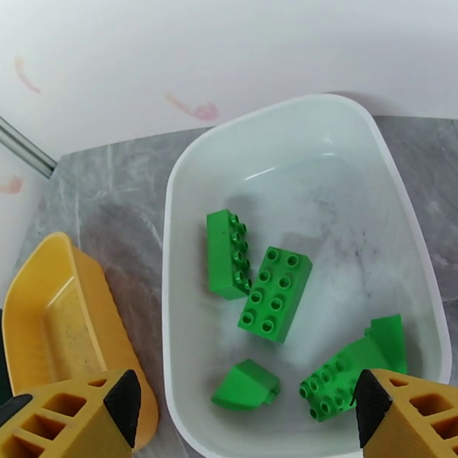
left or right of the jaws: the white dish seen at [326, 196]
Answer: Confirmed: right.
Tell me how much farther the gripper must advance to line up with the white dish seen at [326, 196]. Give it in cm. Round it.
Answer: Still 18 centimeters.
